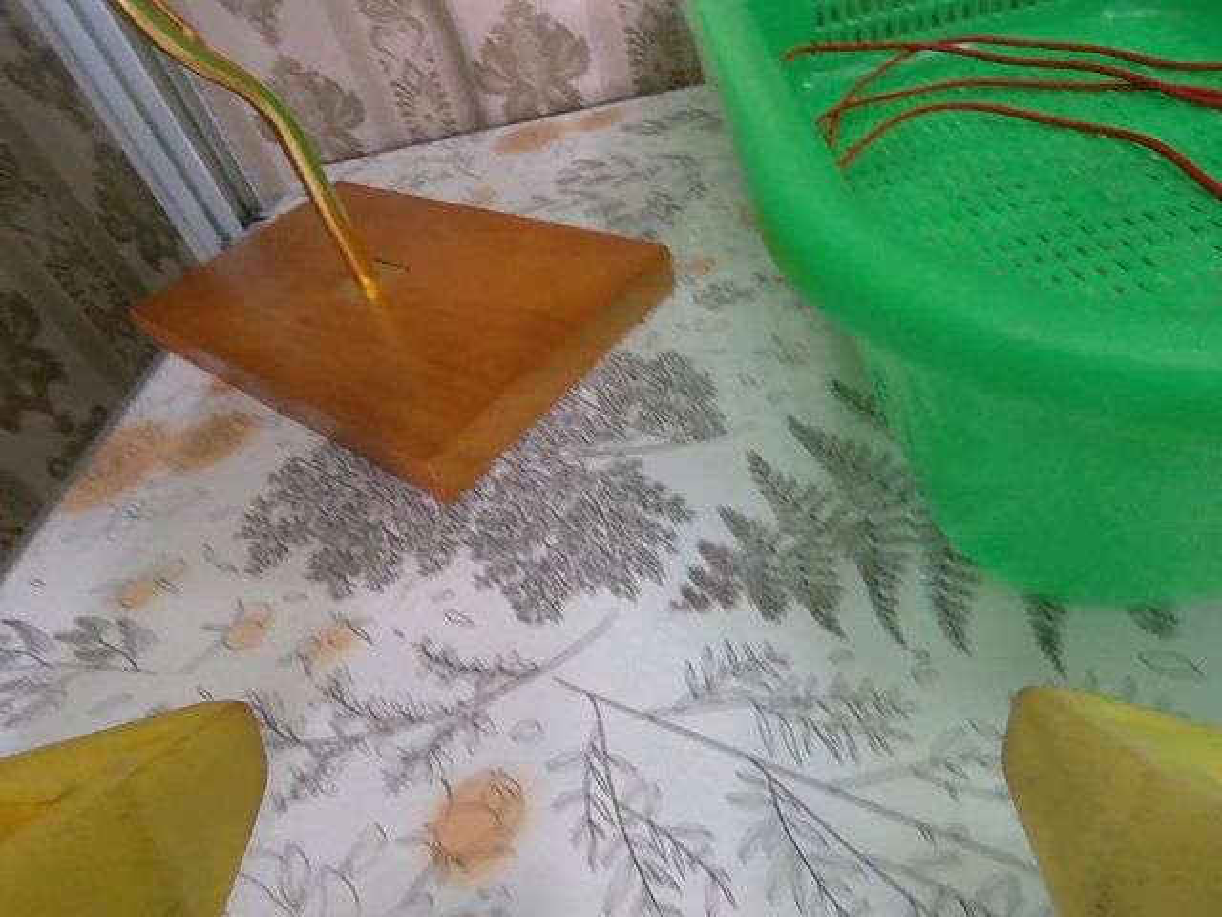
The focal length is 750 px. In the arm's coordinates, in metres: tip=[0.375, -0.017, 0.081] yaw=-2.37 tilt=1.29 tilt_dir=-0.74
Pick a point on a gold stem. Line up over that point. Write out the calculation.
Gold stem: pixel (316, 182)
Where the gripper would land: (702, 899)
Error right in the image: about -0.111 m
Error up in the image: about 0.216 m
Image right, in the arm's axes = (cos(yaw), sin(yaw)) = (cos(-2.37), sin(-2.37)) = (-0.717, -0.697)
Image up, in the arm's axes = (-sin(yaw), cos(yaw)) = (0.697, -0.717)
Move = error right * image right + error up * image up = -0.111 * (-0.717, -0.697) + 0.216 * (0.697, -0.717) = (0.230, -0.078) m
Target = tip + move = (0.375, -0.017) + (0.230, -0.078) = (0.605, -0.095) m
Length of the move = sqrt(0.230^2 + (-0.078)^2) = 0.243 m
Lined up already (within 0.02 m)? 0.243 >= 0.02, so no
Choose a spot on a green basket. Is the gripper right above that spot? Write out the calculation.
Green basket: pixel (993, 383)
Where the gripper would land: (702, 899)
Error right in the image: about 0.049 m
Error up in the image: about 0.023 m
Image right, in the arm's axes = (cos(yaw), sin(yaw)) = (cos(-2.37), sin(-2.37)) = (-0.717, -0.697)
Image up, in the arm's axes = (-sin(yaw), cos(yaw)) = (0.697, -0.717)
Move = error right * image right + error up * image up = 0.049 * (-0.717, -0.697) + 0.023 * (0.697, -0.717) = (-0.019, -0.051) m
Target = tip + move = (0.375, -0.017) + (-0.019, -0.051) = (0.356, -0.068) m
Length of the move = sqrt((-0.019)^2 + (-0.051)^2) = 0.054 m
Lined up (within 0.02 m)? 0.054 >= 0.02, so no
